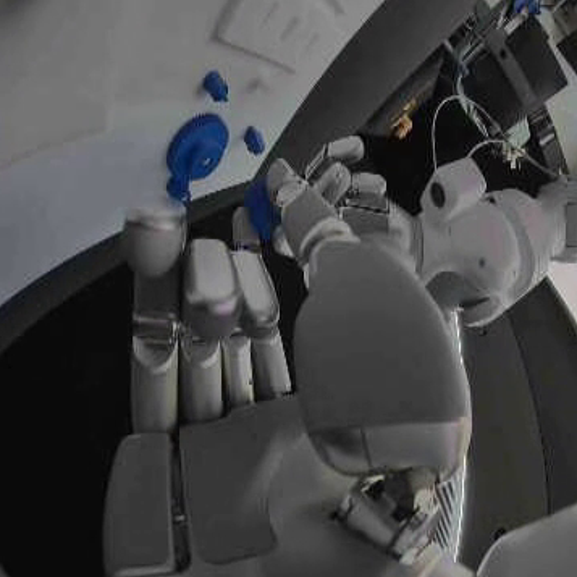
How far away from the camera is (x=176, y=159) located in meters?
0.152

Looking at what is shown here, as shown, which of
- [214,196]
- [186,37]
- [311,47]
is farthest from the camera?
[214,196]

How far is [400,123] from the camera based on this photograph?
1433mm

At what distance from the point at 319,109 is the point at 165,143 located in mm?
254

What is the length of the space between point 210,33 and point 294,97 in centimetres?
15.0

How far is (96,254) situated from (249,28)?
21.9cm

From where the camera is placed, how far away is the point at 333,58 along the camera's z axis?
192 mm

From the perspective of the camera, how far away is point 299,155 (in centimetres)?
42.1

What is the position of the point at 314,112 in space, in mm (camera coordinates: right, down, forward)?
(41, -221, 297)

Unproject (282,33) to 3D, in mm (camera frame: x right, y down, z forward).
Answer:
(-5, -152, 118)

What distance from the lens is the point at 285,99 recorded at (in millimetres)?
209

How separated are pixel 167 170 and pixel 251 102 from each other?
0.094 metres

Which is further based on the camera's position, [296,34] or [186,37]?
[296,34]

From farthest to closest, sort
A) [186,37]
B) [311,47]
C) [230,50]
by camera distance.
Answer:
[311,47]
[230,50]
[186,37]

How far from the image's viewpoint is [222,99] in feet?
0.412

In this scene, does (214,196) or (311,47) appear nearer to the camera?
(311,47)

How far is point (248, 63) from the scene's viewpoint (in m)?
0.133

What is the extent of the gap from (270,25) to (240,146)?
0.423 ft

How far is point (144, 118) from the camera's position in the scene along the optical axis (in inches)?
4.27

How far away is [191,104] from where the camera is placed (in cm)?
13.0

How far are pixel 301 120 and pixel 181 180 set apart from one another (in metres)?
0.208

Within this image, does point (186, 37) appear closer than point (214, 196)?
Yes

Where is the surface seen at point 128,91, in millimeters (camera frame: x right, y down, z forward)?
(-93, -89, 84)
